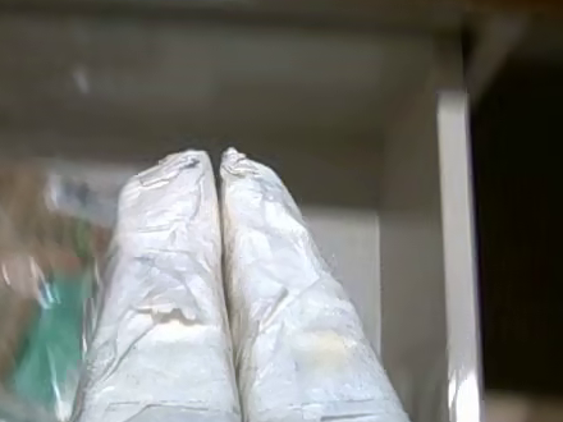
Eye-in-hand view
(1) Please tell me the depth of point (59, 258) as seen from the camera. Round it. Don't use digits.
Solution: fifty-three centimetres
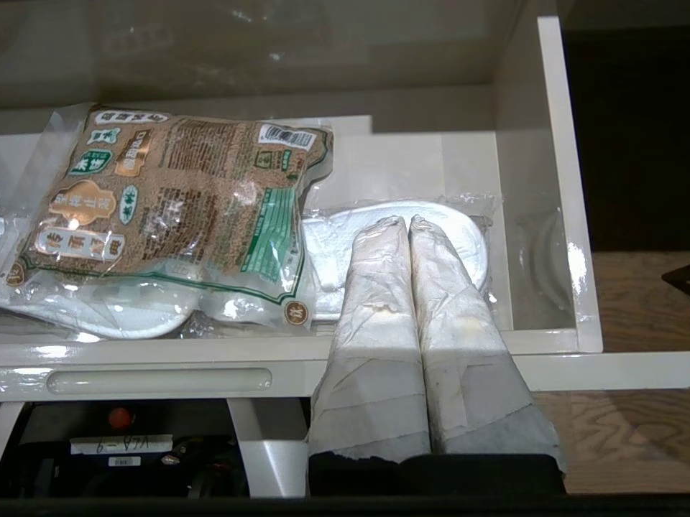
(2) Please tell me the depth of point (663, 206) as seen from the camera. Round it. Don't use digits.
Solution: eighty-five centimetres
